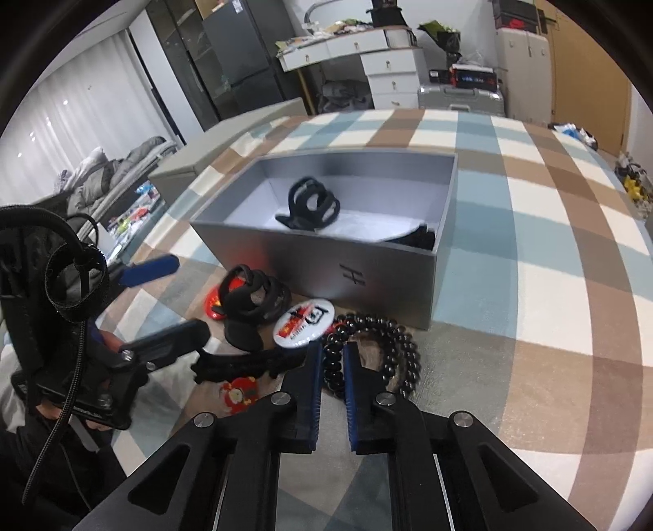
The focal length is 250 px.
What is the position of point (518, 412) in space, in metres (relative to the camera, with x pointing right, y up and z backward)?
(0.098, -0.068, -0.093)

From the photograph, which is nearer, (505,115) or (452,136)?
(452,136)

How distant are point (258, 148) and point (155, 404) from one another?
1.551 ft

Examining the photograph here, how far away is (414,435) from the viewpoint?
61mm

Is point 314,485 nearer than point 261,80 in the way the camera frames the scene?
Yes

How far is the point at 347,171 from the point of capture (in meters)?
0.188

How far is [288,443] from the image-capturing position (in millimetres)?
66

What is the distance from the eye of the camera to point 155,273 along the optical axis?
0.179 m

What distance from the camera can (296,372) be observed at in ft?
0.317

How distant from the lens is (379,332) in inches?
5.56

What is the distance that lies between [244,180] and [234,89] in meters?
2.232

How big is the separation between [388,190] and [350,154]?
0.041 m

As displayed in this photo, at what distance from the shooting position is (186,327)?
0.372 feet

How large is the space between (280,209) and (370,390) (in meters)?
0.215

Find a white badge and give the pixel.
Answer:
(304, 321)

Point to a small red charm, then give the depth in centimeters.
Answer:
(241, 394), 12.9 centimeters

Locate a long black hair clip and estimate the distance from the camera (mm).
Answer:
(245, 362), 146 mm

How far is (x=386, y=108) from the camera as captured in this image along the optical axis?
4.440ft

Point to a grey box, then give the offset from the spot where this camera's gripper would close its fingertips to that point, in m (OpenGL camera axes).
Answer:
[327,262], offset (-0.005, 0.048, -0.003)

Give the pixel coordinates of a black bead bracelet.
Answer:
(380, 347)

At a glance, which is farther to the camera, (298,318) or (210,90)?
(210,90)

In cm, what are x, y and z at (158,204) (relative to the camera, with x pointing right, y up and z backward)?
(-65.8, 29.6, -74.0)
